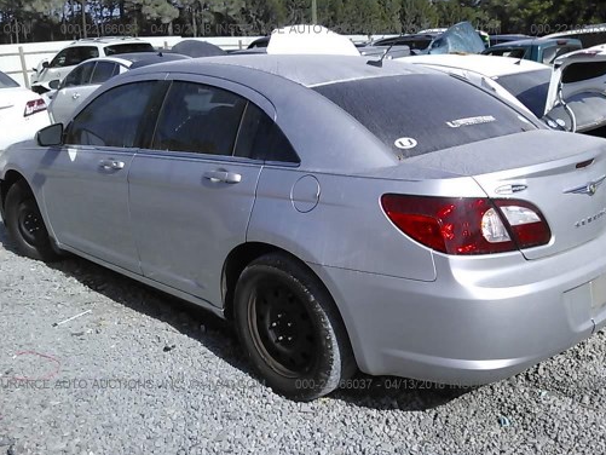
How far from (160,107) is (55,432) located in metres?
1.90

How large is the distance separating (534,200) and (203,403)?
1806 millimetres

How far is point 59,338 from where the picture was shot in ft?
13.2

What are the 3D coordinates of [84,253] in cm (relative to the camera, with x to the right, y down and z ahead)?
(-151, 18, 461)

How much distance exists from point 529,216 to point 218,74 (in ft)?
6.08

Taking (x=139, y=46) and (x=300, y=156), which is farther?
(x=139, y=46)

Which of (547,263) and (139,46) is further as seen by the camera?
(139,46)

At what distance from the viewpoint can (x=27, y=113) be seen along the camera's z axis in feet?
28.2

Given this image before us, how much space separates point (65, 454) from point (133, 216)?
1.50 meters

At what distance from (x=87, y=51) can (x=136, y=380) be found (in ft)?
45.0

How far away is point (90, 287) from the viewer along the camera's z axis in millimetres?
4843

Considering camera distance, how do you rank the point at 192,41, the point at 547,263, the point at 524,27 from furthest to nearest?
1. the point at 524,27
2. the point at 192,41
3. the point at 547,263

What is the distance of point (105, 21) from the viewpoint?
41.8 m

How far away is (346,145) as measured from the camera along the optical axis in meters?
3.00

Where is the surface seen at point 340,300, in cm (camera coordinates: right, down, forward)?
(16, 32, 290)

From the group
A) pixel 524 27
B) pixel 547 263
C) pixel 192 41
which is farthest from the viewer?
pixel 524 27

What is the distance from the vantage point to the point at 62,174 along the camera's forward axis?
460 centimetres

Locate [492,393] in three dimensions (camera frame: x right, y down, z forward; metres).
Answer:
(0.93, 0.81, 3.30)

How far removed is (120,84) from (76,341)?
1.65 metres

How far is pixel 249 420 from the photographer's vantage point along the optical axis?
10.3ft

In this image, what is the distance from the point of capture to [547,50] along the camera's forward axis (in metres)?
10.0

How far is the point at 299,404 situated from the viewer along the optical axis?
3242mm

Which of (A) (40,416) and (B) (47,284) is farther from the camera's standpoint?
(B) (47,284)
